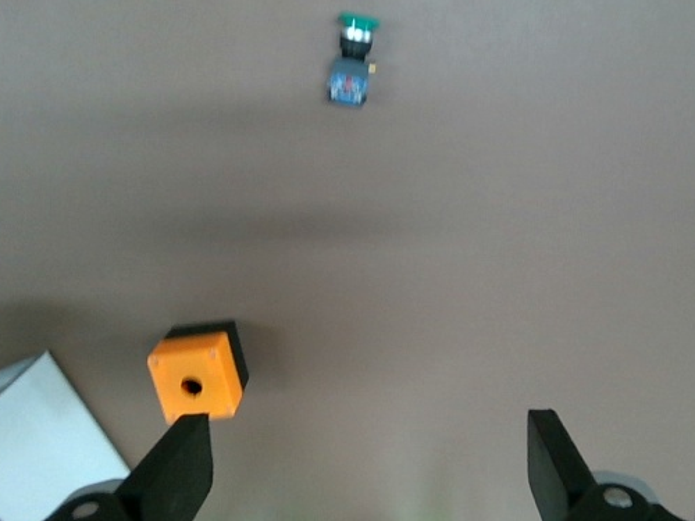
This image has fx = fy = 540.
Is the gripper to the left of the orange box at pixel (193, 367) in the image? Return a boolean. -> False
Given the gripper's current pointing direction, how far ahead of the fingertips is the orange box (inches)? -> 14.1 inches.
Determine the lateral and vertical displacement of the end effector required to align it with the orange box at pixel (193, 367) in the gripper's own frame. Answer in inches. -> 7.7 inches left; 4.9 inches down.
